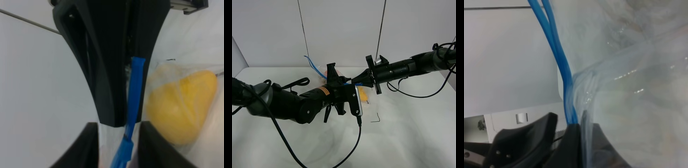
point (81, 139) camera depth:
9.9 centimeters
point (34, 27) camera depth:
51.5 centimeters
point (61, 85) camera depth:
47.8 centimeters
